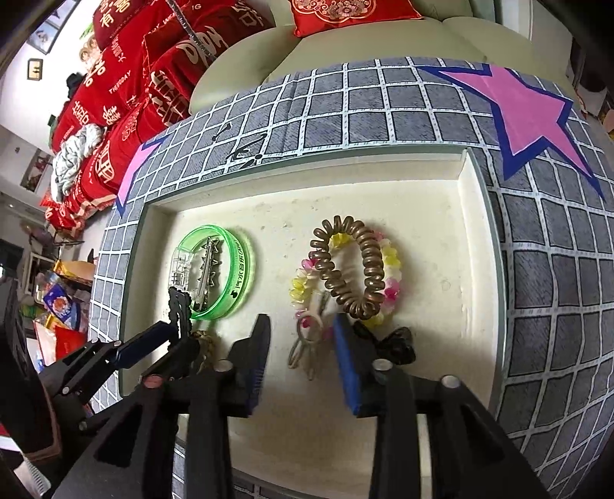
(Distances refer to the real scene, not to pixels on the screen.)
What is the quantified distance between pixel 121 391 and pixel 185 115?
0.841 meters

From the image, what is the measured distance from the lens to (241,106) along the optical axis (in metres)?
0.248

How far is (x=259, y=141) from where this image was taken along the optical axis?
209mm

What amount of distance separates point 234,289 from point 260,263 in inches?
1.03

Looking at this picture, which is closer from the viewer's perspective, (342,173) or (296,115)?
(342,173)

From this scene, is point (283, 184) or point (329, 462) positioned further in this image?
point (283, 184)

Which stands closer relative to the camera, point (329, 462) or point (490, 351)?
point (490, 351)

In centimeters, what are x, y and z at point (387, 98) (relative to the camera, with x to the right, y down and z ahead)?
(8.1, -15.2, 16.9)

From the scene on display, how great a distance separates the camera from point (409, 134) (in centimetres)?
15.3

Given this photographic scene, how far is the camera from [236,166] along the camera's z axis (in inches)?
8.13

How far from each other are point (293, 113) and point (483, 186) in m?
0.187

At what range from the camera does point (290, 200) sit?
6.81 inches

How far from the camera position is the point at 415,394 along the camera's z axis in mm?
65

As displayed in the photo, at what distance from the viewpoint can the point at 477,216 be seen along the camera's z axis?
105mm

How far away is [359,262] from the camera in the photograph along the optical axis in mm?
140

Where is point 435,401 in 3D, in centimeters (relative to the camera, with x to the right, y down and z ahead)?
(4.6, 4.7, 6.0)

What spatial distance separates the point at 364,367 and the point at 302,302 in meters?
0.072

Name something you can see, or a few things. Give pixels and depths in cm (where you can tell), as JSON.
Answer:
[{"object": "gold hairpin", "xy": [307, 346], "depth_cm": 13.9}, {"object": "beaded bracelet", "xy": [392, 260]}, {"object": "braided ring", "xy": [206, 342]}]
